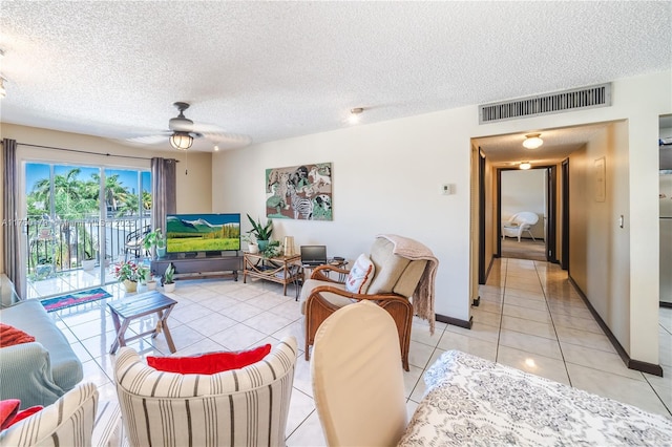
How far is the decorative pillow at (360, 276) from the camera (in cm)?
255.7
